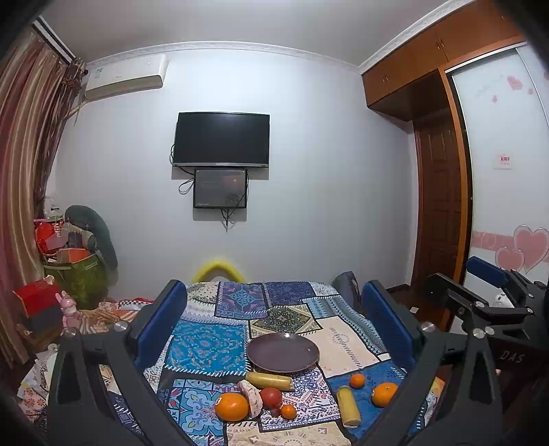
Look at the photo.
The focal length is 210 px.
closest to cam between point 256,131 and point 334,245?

Point 256,131

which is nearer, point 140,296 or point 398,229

Point 140,296

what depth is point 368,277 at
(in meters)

About 1.94 metres

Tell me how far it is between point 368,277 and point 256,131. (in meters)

About 1.71 metres

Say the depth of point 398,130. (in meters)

About 1.94 metres

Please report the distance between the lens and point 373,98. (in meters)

About 1.70 metres

